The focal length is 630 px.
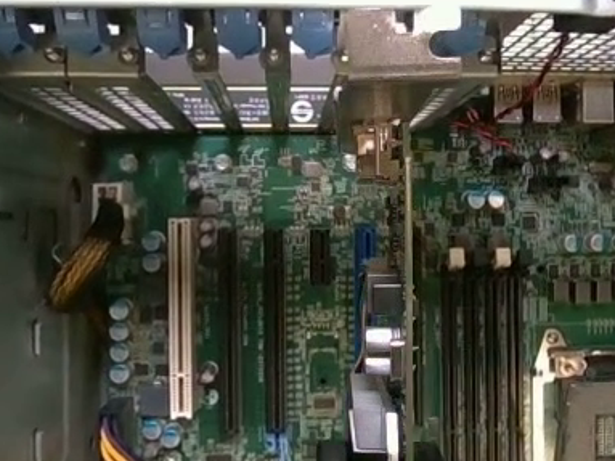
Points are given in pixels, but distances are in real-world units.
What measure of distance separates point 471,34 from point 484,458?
7.99 inches

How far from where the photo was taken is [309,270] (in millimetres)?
288

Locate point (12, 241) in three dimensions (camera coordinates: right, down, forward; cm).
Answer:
(-9.6, 0.4, 20.9)

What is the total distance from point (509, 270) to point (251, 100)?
0.141 m

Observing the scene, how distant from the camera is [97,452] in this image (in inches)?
11.19

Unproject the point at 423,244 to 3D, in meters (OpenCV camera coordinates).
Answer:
(0.053, 0.007, 0.290)

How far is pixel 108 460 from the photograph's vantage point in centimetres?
24.9

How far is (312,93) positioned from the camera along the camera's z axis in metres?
0.213

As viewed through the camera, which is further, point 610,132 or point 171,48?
point 610,132

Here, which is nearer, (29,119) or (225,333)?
(29,119)

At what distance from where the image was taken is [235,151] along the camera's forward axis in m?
0.289

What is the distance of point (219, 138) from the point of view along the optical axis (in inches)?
11.35

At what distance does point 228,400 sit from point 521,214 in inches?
6.20

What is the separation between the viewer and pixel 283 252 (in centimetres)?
28.8

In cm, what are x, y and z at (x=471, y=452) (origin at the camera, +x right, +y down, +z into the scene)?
(7.5, 10.1, 28.7)

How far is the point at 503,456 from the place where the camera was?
0.952 feet

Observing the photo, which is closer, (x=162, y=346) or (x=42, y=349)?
(x=42, y=349)

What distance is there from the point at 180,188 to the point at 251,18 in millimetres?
136

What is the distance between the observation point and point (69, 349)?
0.852ft

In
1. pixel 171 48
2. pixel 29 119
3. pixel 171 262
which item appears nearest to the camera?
pixel 171 48

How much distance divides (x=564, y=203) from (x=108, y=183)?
20.6cm

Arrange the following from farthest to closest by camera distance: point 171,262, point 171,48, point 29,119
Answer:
point 171,262 > point 29,119 > point 171,48

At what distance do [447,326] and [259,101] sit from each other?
13.8cm
